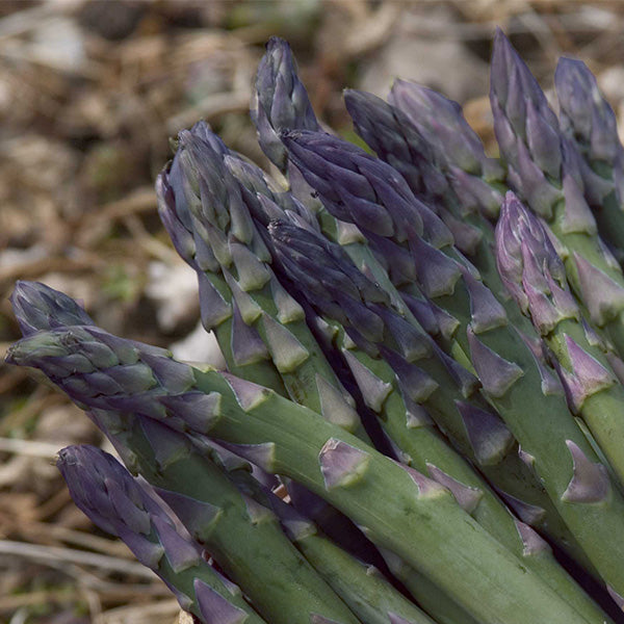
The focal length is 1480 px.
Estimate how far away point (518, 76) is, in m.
0.362
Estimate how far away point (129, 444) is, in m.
0.302
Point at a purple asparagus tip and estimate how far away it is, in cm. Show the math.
Location: (531, 266)
Edge pixels: (505, 197), (555, 325)
Apparent span = √((555 − 505)² + (325 − 197)²) = 137 px
True span ≈ 2.7 cm
Depth = focal length × true span / apparent span = 1480 × 2.7 / 137 = 29.2 cm
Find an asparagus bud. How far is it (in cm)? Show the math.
Location: (279, 101)
Edge pixels: (278, 37), (282, 171)
Apparent span = √((282 − 278)² + (171 − 37)²) = 134 px
True span ≈ 3.1 cm
Depth = focal length × true span / apparent span = 1480 × 3.1 / 134 = 34.2 cm
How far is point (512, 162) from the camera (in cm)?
35.9
